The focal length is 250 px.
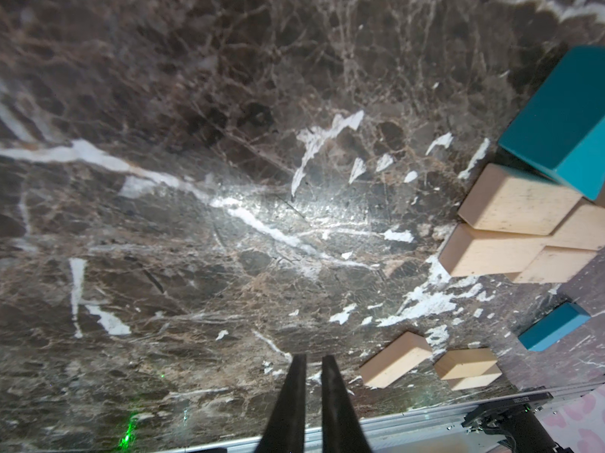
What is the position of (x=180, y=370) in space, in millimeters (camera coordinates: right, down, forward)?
(-82, 91, 176)

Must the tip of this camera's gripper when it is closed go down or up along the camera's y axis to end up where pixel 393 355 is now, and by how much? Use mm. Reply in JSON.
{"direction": "down", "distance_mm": 49}

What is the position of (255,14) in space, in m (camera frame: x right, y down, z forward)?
(-0.014, -0.059, 0.076)

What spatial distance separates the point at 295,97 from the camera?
0.09m

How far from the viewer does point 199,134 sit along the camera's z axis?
0.09 m

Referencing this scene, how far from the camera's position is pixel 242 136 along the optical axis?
0.10 meters

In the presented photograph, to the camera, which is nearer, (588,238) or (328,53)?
(328,53)

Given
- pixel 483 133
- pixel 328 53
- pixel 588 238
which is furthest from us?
pixel 588 238

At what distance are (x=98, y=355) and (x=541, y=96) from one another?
0.839 feet

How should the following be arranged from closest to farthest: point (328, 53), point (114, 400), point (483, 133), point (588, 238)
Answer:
1. point (328, 53)
2. point (483, 133)
3. point (588, 238)
4. point (114, 400)

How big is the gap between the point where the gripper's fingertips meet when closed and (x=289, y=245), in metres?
0.06

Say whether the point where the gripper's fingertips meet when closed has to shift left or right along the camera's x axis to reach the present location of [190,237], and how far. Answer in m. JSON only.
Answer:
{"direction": "left", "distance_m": 0.055}

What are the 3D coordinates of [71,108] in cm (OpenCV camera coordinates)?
(-7.1, -3.4, 8.2)

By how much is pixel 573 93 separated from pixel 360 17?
0.296ft

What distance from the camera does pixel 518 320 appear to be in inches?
9.51

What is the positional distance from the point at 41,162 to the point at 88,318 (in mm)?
80

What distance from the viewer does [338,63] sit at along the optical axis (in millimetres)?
87

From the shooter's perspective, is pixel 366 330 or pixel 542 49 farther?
pixel 366 330

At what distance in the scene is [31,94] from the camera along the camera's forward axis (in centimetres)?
7.8

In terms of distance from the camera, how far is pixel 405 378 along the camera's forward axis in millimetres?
272

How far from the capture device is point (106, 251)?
0.371ft

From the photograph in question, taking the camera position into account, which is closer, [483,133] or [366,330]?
[483,133]

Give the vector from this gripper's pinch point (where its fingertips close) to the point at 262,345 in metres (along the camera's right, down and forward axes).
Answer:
(-0.032, 0.027, 0.083)

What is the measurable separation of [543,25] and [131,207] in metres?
0.17

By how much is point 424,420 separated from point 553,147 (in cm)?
44.8

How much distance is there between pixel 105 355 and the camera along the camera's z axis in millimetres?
153

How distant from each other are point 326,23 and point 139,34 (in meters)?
0.06
